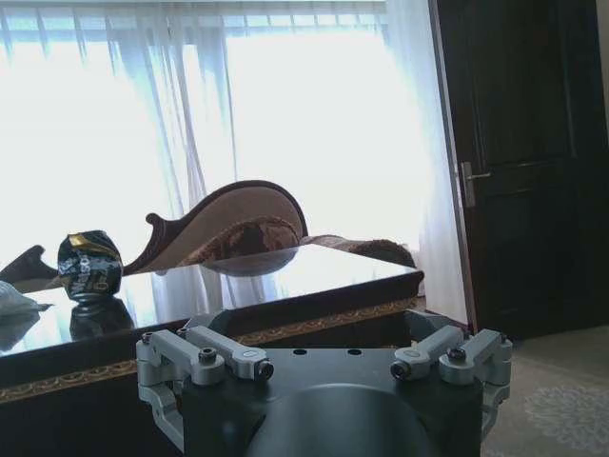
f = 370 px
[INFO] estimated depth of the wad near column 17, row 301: 0.500 m
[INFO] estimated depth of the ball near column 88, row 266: 0.508 m
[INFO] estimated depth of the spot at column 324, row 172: 2.770 m
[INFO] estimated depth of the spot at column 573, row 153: 1.918 m
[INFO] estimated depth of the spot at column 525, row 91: 1.887 m
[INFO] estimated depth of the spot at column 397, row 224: 2.932 m
